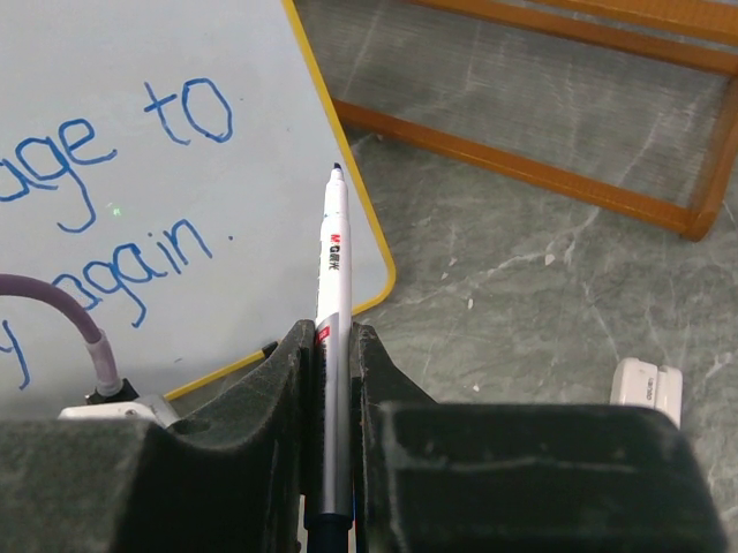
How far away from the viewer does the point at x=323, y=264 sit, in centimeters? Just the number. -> 15.2
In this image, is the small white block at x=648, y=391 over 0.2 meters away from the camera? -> Yes.
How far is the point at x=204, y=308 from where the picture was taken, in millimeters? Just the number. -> 350
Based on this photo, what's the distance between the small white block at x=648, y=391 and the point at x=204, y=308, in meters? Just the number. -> 0.307
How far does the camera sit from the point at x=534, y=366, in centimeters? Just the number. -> 37.7
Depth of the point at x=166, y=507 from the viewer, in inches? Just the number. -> 1.6
